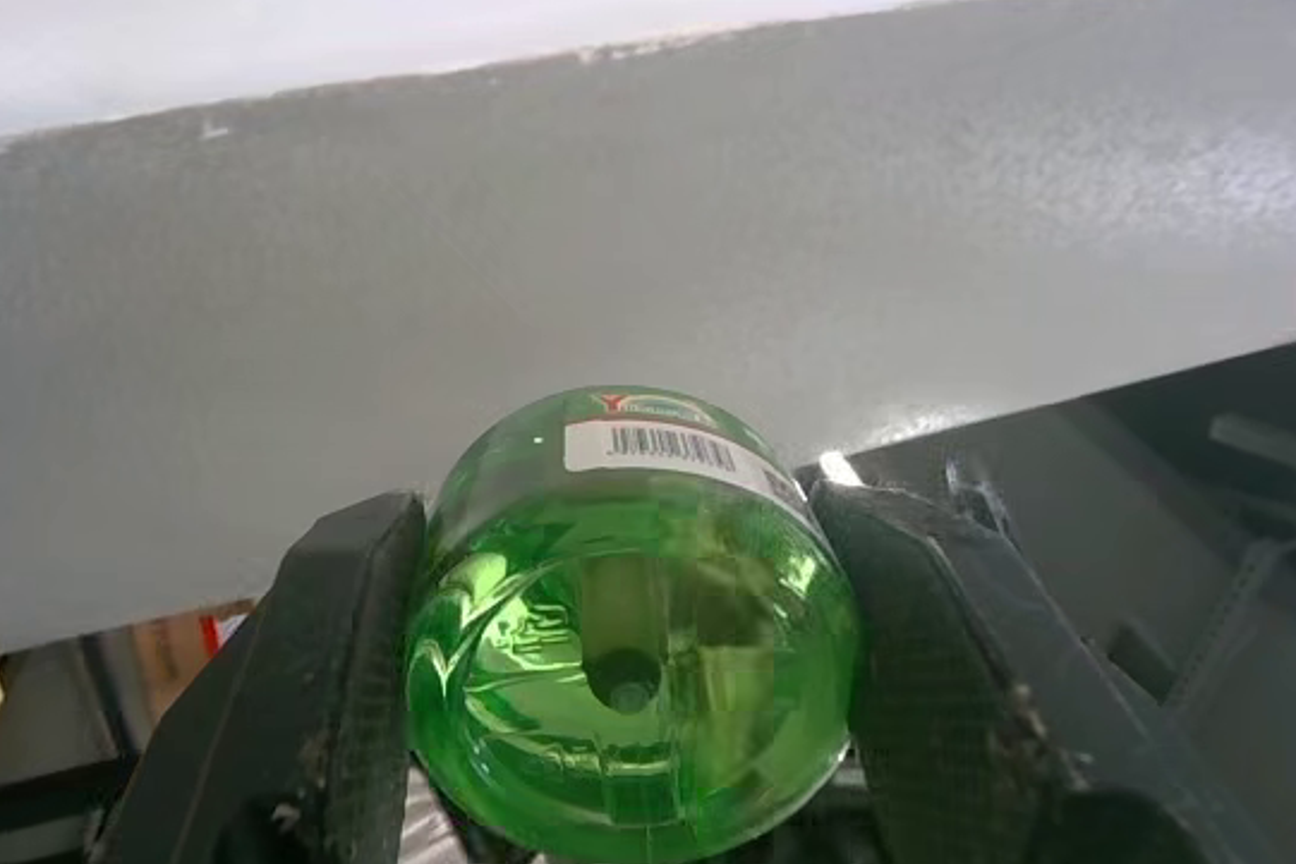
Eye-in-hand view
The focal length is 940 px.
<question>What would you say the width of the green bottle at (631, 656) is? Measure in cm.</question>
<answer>Around 4 cm, I'd say.</answer>
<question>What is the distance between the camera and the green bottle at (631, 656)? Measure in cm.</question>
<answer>Looks like 9 cm.</answer>
